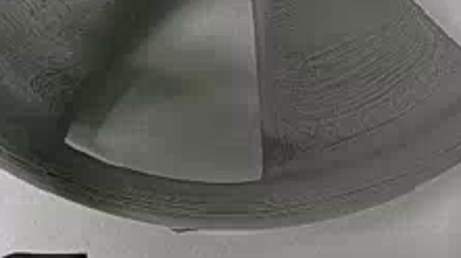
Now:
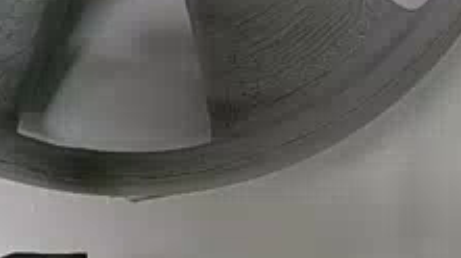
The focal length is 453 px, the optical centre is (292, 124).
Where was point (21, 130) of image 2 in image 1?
[70, 141]
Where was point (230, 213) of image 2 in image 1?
[275, 254]
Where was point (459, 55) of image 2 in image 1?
out of view
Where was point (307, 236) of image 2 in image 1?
out of view
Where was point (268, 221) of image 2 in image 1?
out of view
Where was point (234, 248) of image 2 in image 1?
out of view
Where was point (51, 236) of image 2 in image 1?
hidden
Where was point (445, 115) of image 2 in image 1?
out of view
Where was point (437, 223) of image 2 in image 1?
out of view
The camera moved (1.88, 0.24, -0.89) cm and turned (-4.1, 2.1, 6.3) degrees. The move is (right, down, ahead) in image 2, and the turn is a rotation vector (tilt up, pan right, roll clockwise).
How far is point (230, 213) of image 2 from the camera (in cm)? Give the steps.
Same point in image 1: (275, 254)
Lens distortion: small
Corrected for the turn = (275, 254) rotated by (4.1, -2.1, -6.3) degrees = (271, 222)
Disparity in x = 271 − 230 = 41 px
Pixels from centre = 271 − 292 = -21 px
Depth = (focal length × move right − pixels from centre × move ahead) ÷ disparity = (453 × 1.88 − (-21) × (-0.89)) ÷ 41 = (851.64 − 18.69) ÷ 41 = 832.95 ÷ 41 = 20.3 cm
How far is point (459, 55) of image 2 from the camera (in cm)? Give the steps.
Same point in image 1: out of view, so can't triangulate
Depth by eye ≈ 21.2 cm
